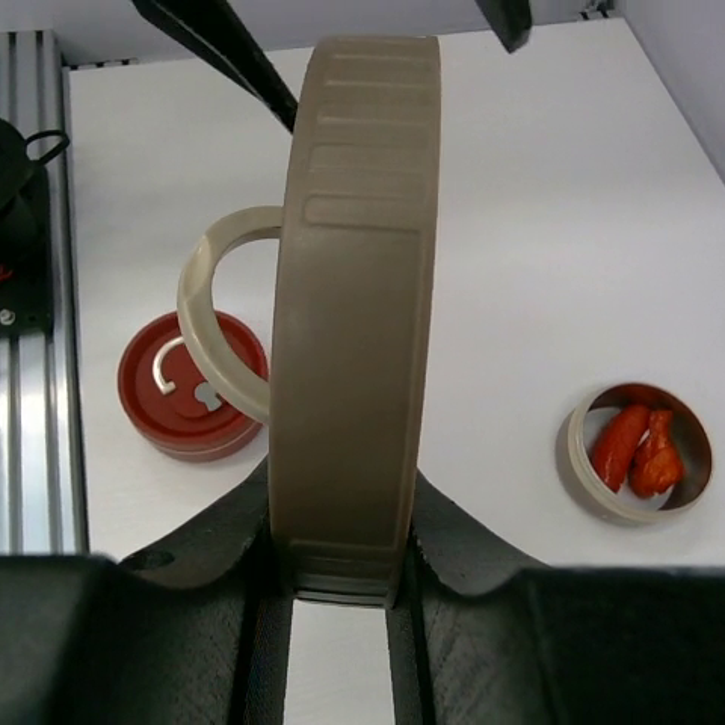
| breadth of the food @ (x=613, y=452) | 29 millimeters. |
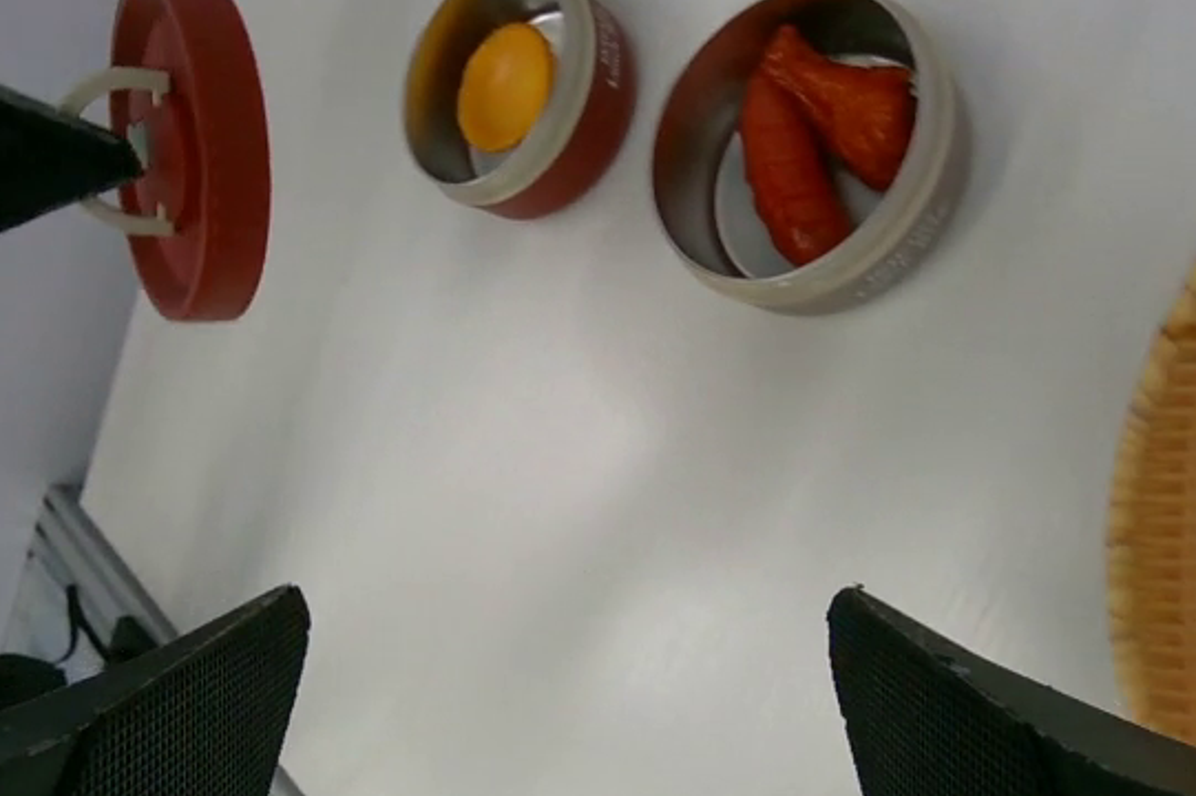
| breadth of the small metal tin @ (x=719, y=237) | 113 millimeters. |
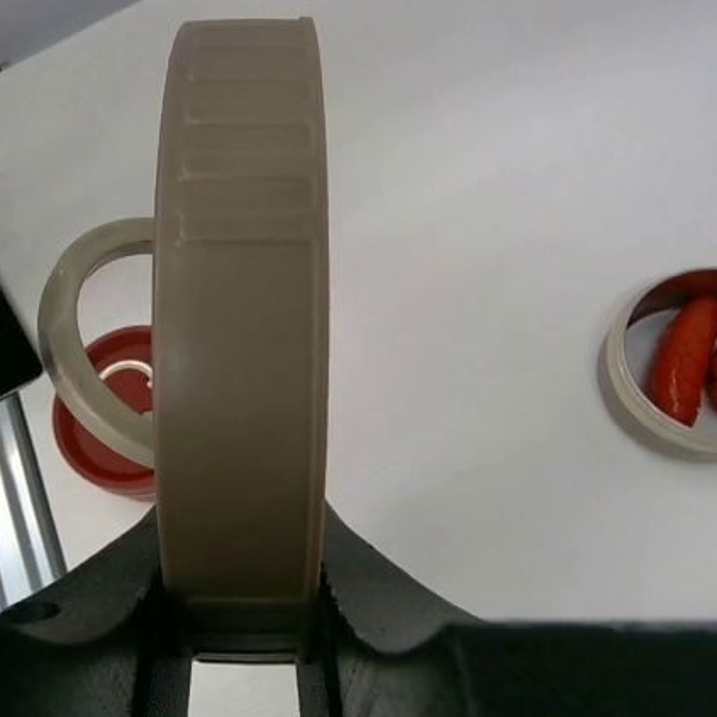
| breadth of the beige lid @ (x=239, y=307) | 19 millimeters. |
